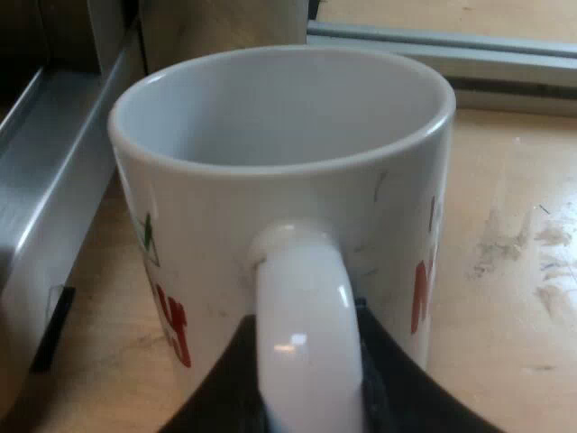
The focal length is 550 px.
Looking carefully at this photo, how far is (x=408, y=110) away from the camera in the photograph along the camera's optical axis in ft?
0.476

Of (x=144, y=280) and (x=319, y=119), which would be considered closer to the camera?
(x=319, y=119)

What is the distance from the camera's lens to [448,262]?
0.780 feet

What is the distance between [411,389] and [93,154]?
0.557 ft

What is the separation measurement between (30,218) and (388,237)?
11.3cm

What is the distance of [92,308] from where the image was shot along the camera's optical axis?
0.208 m

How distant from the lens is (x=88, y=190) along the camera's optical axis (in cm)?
20.7

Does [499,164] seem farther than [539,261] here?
Yes

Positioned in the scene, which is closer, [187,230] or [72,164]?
[187,230]

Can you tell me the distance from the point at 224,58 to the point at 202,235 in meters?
0.068

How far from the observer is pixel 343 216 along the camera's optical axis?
0.352 ft

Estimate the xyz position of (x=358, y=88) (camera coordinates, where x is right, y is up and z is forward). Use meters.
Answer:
(0.017, 0.038, 0.154)

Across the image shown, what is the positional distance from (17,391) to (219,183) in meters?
0.111

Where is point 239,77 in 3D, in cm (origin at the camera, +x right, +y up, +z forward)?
(-1.7, 4.3, 15.9)

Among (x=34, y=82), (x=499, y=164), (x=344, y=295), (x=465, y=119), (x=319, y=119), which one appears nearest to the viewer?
(x=344, y=295)

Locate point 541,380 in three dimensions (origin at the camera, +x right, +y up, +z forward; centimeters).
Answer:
(8.8, -5.5, 20.0)

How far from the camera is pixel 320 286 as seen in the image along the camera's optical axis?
91mm

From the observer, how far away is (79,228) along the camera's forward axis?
0.661ft

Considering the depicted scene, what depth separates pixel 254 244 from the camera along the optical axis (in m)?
0.106

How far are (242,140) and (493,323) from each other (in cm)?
12.3

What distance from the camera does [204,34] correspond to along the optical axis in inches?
10.33

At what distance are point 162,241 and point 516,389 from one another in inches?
5.63

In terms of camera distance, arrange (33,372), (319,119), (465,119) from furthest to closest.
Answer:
(465,119), (33,372), (319,119)
